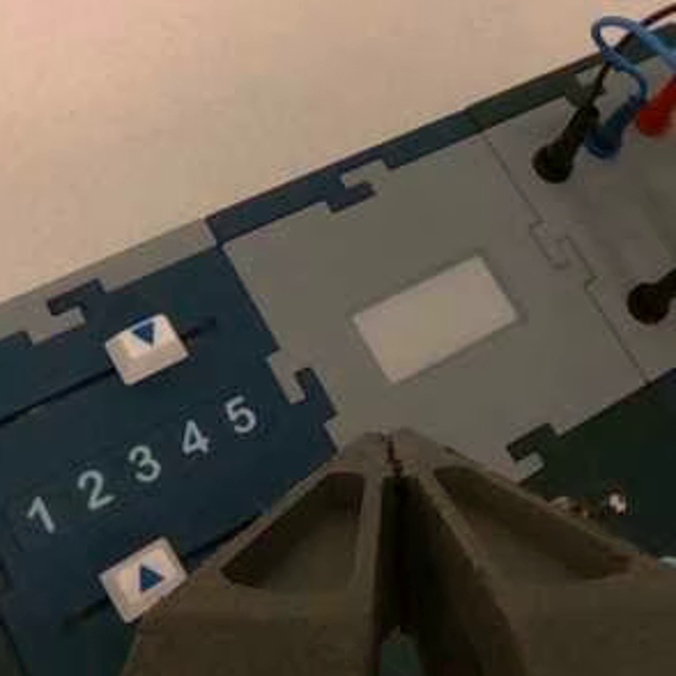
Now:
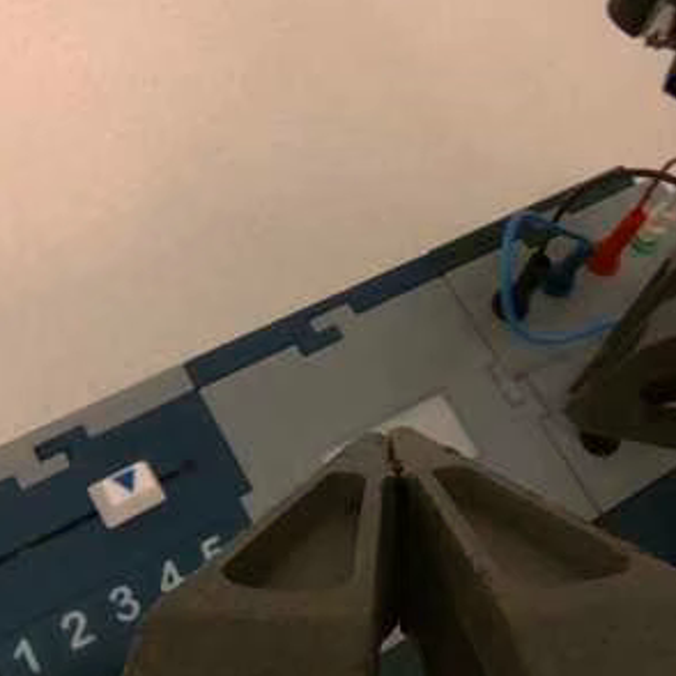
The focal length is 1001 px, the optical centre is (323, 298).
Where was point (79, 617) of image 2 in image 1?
[96, 476]
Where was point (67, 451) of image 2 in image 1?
[83, 305]
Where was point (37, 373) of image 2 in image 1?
[50, 238]
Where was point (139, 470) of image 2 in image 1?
[158, 323]
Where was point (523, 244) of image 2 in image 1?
[567, 101]
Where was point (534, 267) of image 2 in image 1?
[579, 125]
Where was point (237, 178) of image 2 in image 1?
[261, 39]
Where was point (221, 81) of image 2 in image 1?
out of view
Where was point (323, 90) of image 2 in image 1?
out of view
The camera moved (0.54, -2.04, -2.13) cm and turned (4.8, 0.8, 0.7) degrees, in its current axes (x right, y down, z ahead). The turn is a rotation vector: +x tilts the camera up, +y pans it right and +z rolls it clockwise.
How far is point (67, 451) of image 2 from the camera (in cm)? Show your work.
Match in image 1: (83, 305)
Lens distortion: small
Corrected for the turn = (83, 305) rotated by (-4.8, -0.8, -0.7) degrees = (68, 392)
Parallax in y = 392 − 451 = -59 px
Pixels from centre = 392 − 298 = 94 px
Depth = (focal length × move down − pixels from centre × move ahead) ÷ parallax = (1001 × (-2.04) − 94 × (-2.13)) ÷ (-59) = (-2042.04 − (-200.22)) ÷ (-59) = -1841.82 ÷ (-59) = 31.2 cm
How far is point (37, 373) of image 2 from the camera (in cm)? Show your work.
Match in image 1: (50, 238)
Lens distortion: small
Corrected for the turn = (50, 238) rotated by (-4.8, -0.8, -0.7) degrees = (35, 325)
Parallax in y = 325 − 373 = -48 px
Pixels from centre = 325 − 298 = 27 px
Depth = (focal length × move down − pixels from centre × move ahead) ÷ parallax = (1001 × (-2.04) − 27 × (-2.13)) ÷ (-48) = (-2042.04 − (-57.51)) ÷ (-48) = -1984.53 ÷ (-48) = 41.3 cm
